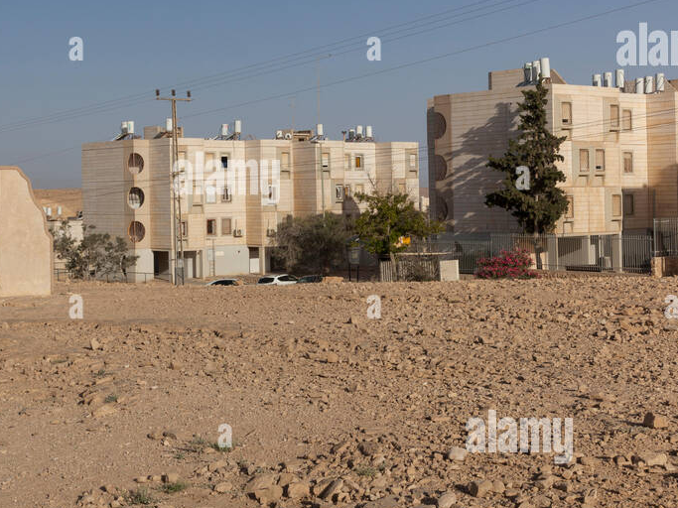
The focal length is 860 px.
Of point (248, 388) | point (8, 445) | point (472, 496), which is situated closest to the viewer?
point (472, 496)

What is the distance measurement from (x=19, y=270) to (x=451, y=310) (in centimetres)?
1270

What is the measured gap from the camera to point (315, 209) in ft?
241

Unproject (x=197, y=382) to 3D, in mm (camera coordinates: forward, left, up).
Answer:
(13017, 2179, -1973)

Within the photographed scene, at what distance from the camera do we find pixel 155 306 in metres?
21.8

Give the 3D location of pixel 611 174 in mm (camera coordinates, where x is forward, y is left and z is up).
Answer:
(54240, -16310, 4875)

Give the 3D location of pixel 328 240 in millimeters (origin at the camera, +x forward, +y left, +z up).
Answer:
(61426, 850, 963)

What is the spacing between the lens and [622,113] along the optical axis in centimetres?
5551

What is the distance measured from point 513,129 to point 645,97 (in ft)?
35.4

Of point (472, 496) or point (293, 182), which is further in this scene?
point (293, 182)

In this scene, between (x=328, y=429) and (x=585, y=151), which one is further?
(x=585, y=151)

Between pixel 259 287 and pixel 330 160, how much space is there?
4923 centimetres

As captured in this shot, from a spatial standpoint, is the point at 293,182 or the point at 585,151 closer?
the point at 585,151

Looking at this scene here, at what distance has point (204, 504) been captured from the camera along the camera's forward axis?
8.03 metres

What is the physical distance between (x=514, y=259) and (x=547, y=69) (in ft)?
69.6

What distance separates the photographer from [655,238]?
49961 millimetres

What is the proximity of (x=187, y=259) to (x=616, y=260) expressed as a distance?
3076 cm

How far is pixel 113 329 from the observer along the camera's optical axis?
17457 mm

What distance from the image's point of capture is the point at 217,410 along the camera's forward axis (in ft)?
37.6

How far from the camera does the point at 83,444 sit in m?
10.0

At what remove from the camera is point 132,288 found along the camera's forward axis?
1066 inches

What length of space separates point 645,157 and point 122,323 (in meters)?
46.3

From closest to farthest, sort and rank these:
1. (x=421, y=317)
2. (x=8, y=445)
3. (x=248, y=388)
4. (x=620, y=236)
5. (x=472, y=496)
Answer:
(x=472, y=496), (x=8, y=445), (x=248, y=388), (x=421, y=317), (x=620, y=236)
